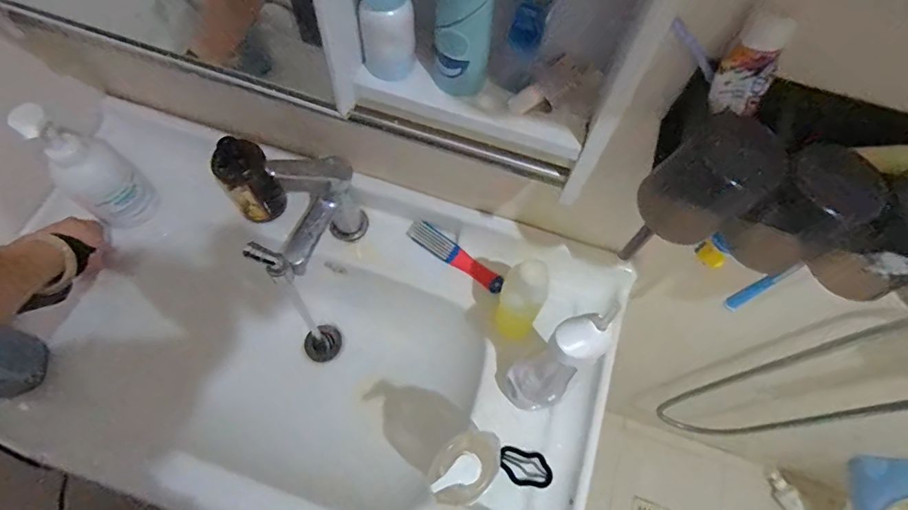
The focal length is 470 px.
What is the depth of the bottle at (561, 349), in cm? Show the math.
Endpoints: (509, 400), (620, 305)
Physical span ≈ 15.7 cm
Apparent span = √((620 − 509)² + (400 − 305)²) = 146 px
Depth = focal length × physical span ÷ apparent span = 470 × 15.7 ÷ 146 = 50.5 cm
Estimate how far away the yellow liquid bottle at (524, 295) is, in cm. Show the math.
Endpoints: (535, 260), (508, 339)
Physical span ≈ 10.0 cm
Apparent span = √((535 − 508)² + (339 − 260)²) = 83 px
Depth = focal length × physical span ÷ apparent span = 470 × 10.0 ÷ 83 = 56.6 cm
